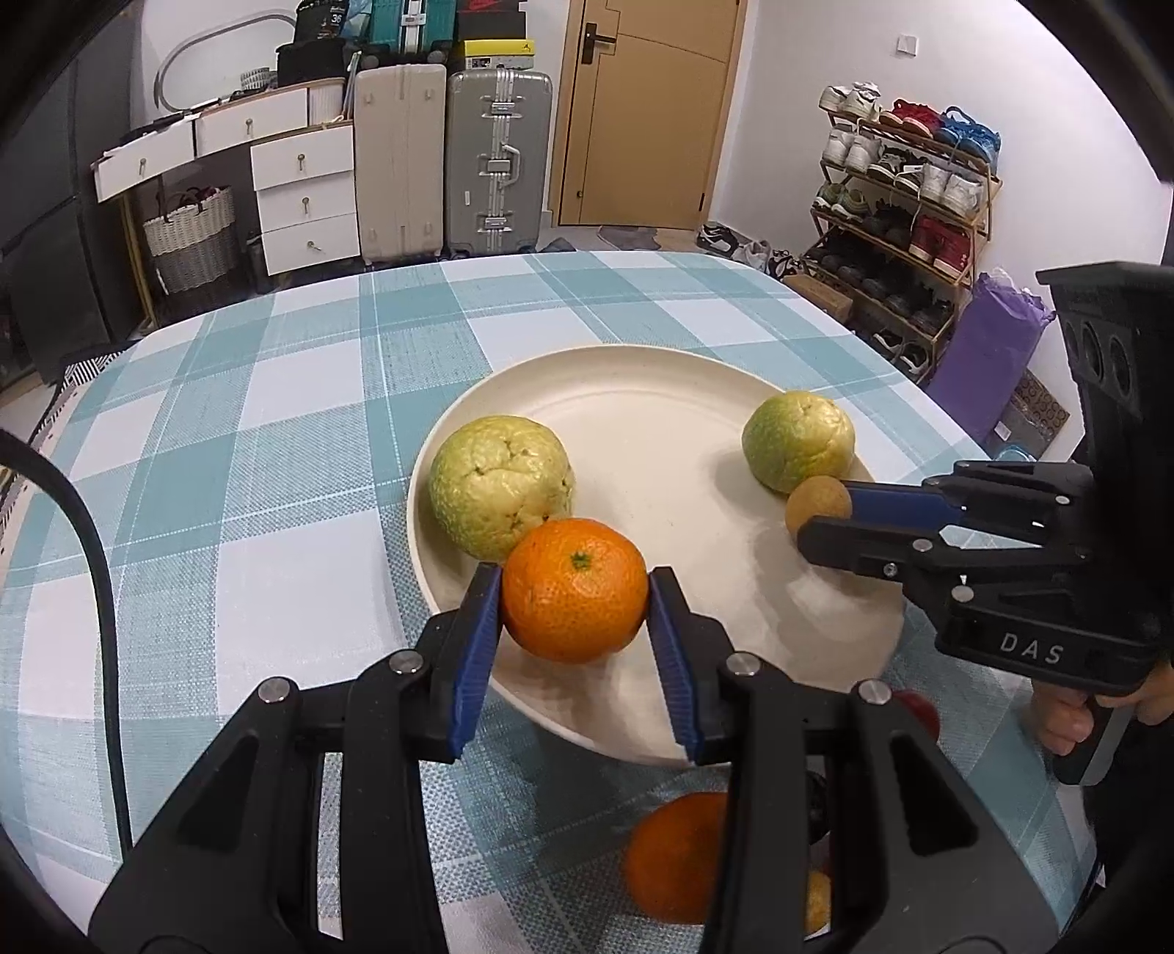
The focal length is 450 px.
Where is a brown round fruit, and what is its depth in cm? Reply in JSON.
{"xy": [821, 494], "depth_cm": 17.2}
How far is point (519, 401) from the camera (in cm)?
23.4
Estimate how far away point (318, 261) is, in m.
1.43
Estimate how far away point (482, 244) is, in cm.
159.6
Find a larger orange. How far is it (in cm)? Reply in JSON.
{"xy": [572, 581], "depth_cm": 10.8}
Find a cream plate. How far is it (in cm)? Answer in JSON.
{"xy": [646, 422], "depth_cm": 24.8}
